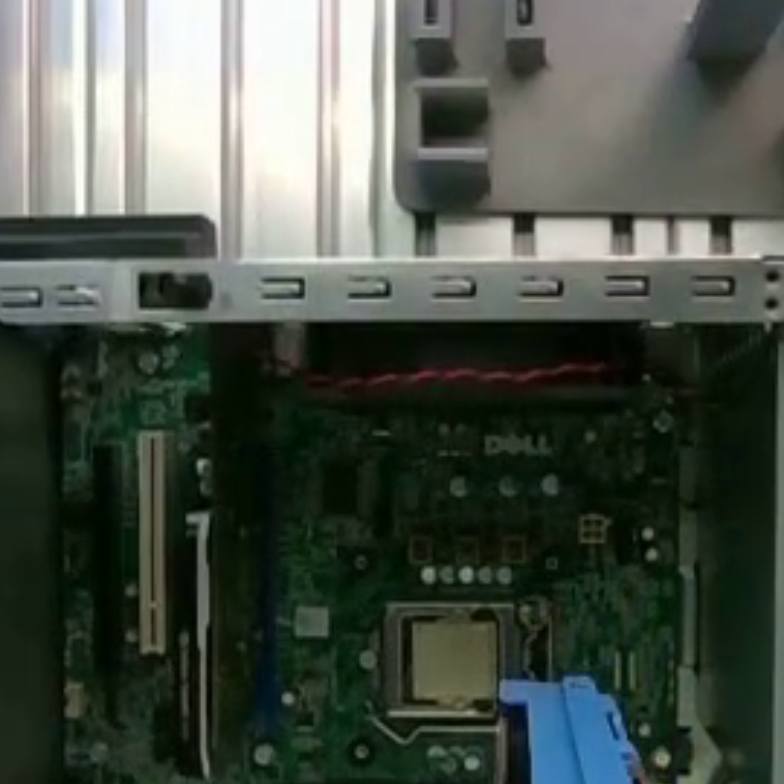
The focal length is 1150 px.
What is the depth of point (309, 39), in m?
0.46
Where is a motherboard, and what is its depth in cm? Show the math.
Pixel: (315, 558)
Edges: (66, 642), (682, 646)
Size in pixels = sqrt((682 - 66)^2 + (646 - 642)^2) = 616 px
Physical size: about 24.3 cm
Depth = focal length * physical size / size in pixels = 1150 * 24.3 / 616 = 45.4 cm
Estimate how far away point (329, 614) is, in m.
0.45
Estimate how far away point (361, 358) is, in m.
0.31
